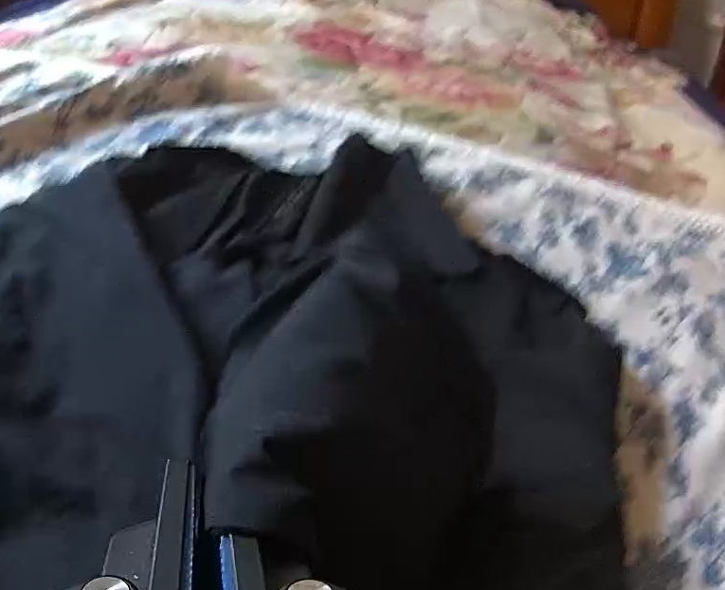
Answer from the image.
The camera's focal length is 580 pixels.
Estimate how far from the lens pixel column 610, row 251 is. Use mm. 505 mm
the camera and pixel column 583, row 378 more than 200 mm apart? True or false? True
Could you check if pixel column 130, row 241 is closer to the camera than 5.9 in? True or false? False
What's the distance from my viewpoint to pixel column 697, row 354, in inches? 16.1 in
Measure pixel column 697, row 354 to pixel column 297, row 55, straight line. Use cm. 64.4 cm
